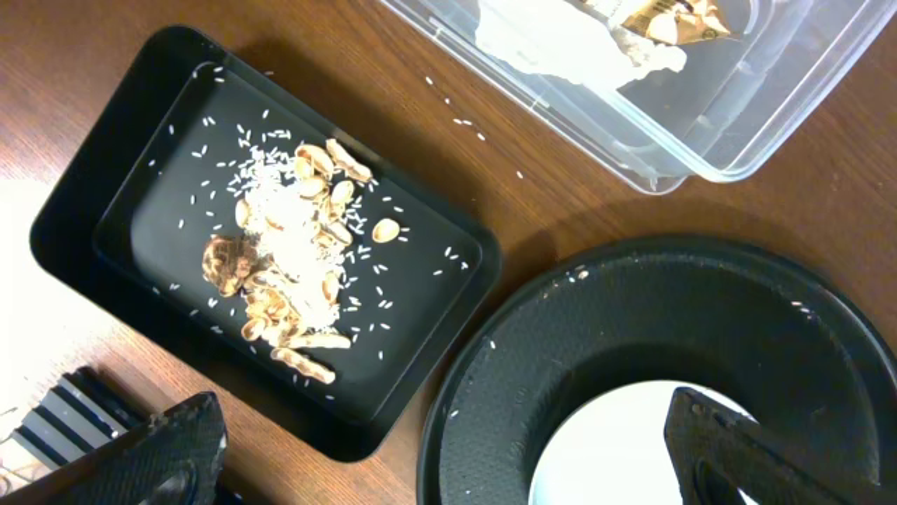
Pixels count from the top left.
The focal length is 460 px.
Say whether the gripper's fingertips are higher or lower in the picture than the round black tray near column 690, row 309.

lower

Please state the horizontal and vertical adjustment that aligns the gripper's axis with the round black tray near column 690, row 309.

17.8 centimeters to the right, 11.2 centimeters down

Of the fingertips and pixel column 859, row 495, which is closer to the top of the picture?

the fingertips

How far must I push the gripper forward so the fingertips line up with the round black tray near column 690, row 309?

about 21.3 centimeters

